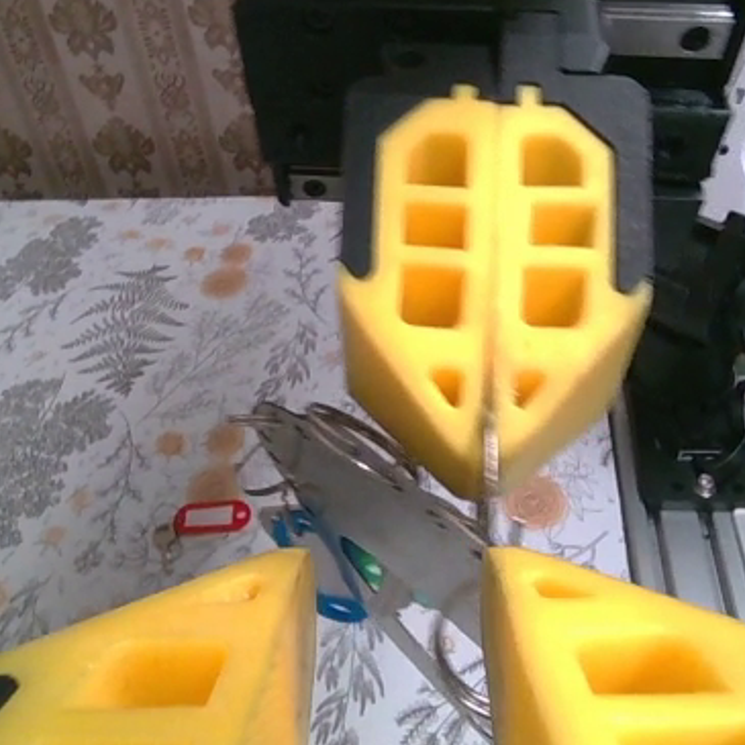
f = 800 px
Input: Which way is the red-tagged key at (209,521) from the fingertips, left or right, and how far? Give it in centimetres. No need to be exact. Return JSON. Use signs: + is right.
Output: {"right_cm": -11}
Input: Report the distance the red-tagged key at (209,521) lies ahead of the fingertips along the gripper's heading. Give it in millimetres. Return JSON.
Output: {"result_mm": 314}
